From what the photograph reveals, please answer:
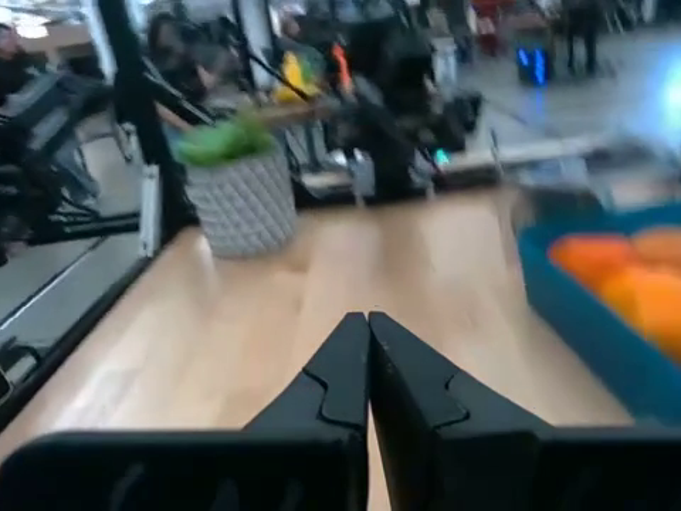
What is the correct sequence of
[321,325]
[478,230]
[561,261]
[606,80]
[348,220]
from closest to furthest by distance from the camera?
1. [561,261]
2. [321,325]
3. [478,230]
4. [348,220]
5. [606,80]

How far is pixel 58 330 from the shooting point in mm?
491

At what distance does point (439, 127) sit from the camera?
21.24 inches

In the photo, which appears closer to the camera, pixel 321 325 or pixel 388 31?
pixel 321 325

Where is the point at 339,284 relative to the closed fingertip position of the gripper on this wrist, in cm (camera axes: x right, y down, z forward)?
(-0.9, 1.4, 39.7)

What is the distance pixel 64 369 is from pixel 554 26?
6286mm

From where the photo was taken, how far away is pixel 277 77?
2.11 metres

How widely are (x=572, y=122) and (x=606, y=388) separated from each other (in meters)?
4.30

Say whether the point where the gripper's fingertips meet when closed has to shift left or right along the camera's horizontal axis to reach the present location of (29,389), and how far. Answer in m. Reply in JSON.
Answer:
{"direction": "left", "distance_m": 0.285}

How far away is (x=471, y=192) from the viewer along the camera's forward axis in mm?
708

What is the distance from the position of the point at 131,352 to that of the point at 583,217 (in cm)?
43.9

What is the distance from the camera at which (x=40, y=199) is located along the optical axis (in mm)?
763

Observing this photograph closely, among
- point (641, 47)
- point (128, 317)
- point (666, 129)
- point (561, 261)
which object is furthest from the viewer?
point (641, 47)

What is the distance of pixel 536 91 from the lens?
5217 mm

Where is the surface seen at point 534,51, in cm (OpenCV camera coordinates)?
(230.2, -242.4, 550.7)

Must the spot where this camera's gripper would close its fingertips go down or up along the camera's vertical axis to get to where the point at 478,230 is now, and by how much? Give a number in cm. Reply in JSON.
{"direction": "up", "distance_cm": 4.9}

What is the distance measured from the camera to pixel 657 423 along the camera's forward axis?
26.8 cm

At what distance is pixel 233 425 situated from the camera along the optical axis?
0.34m

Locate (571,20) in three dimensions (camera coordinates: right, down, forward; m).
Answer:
(2.687, -2.740, 5.397)

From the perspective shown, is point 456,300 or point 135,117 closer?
point 456,300

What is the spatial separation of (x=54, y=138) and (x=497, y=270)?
74.9cm

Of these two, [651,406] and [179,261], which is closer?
[651,406]

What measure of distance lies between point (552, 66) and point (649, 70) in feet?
3.23

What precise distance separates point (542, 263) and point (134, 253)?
57.0 centimetres

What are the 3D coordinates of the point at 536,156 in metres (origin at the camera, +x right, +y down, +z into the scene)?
(0.324, -0.163, 0.768)

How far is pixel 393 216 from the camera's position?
2.183 feet

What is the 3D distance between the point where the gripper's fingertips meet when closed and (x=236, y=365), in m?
0.32
